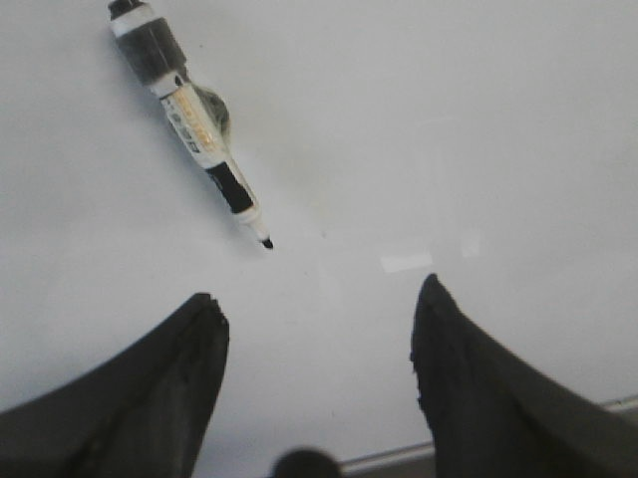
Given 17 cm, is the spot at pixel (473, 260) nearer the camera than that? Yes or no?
no
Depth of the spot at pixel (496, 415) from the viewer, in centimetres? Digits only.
7.8
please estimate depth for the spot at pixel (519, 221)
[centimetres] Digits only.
32.0
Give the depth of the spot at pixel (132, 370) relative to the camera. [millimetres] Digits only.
81
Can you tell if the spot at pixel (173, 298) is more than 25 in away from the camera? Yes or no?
no
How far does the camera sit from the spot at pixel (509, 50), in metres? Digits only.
0.264
